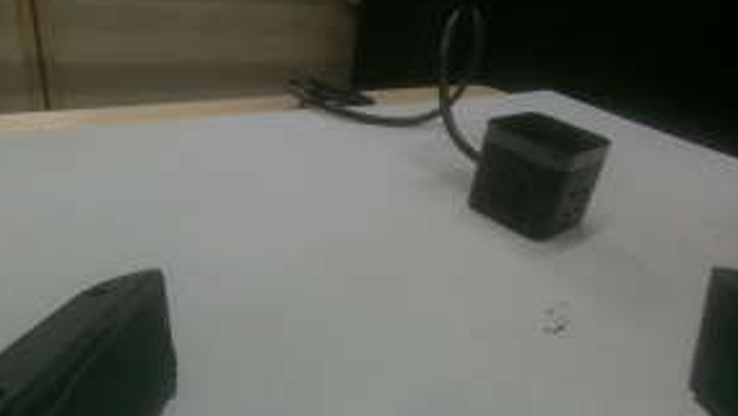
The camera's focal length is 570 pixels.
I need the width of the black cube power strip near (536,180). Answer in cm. 7.4
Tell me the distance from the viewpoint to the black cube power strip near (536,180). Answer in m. 0.322
